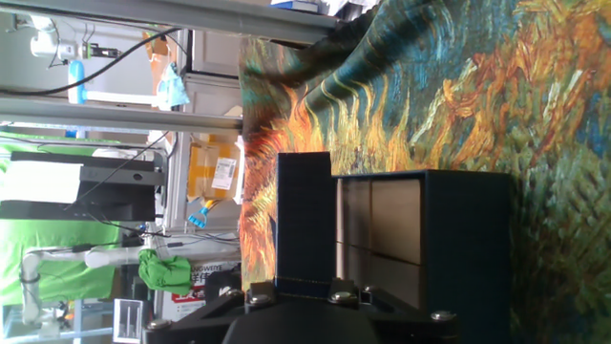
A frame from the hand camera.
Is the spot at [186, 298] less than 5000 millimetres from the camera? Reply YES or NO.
YES.

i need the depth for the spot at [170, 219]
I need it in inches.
~77.1 inches.

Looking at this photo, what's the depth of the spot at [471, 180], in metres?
~0.287 metres.

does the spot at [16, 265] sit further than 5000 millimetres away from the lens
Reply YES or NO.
NO.

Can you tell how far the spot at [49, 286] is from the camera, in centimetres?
~341.8 centimetres.

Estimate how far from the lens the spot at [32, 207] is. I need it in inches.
~72.5 inches.

